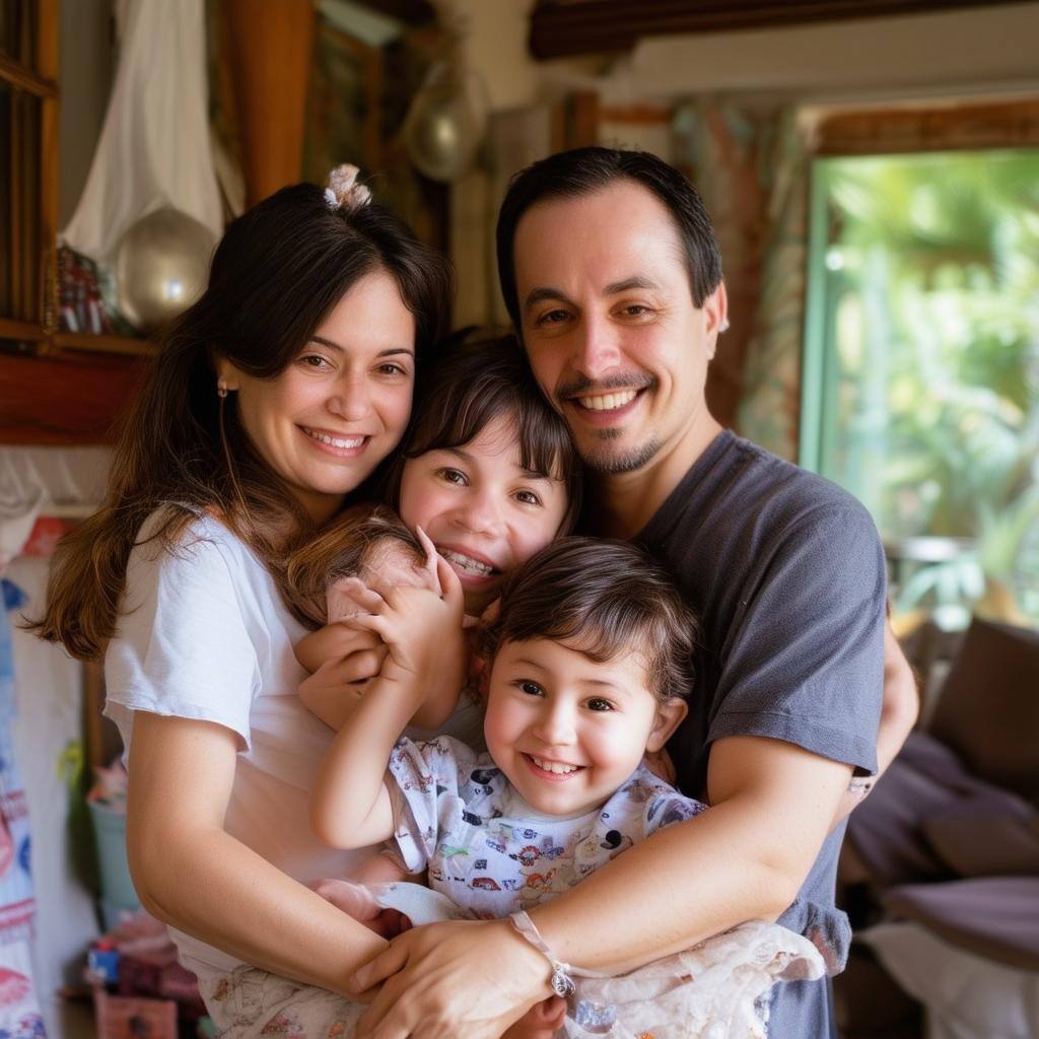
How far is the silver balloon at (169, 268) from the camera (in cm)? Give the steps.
Edges: (164, 206), (163, 326)
Actual span ≈ 26.3 cm
Span in the image = √((164 − 163)² + (326 − 206)²) = 120 px
Focal length ≈ 1150 px
Depth = focal length × actual span / span in the image = 1150 × 26.3 / 120 = 252.0 cm
